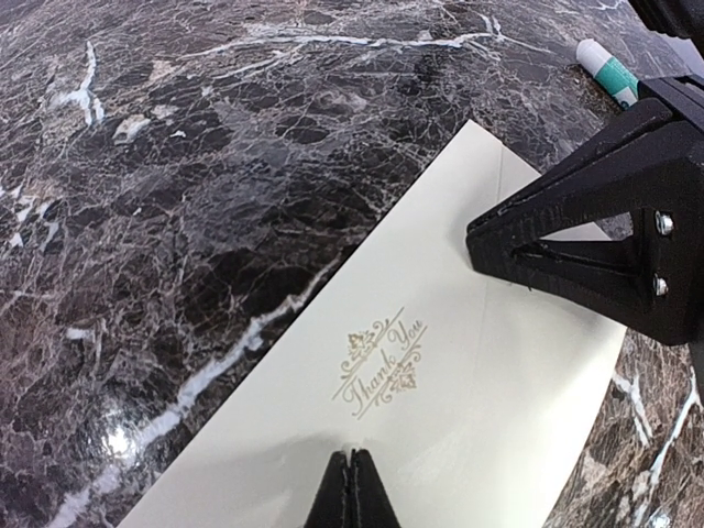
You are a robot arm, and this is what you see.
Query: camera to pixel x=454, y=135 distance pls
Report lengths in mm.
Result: about 150 millimetres
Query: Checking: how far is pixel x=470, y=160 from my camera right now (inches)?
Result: about 5.7 inches
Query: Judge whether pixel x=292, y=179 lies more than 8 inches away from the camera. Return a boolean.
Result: false
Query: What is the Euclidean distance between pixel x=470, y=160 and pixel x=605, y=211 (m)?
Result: about 0.073 metres
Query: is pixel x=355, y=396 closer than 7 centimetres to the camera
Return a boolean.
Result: false
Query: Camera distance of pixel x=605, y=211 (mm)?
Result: about 81 millimetres
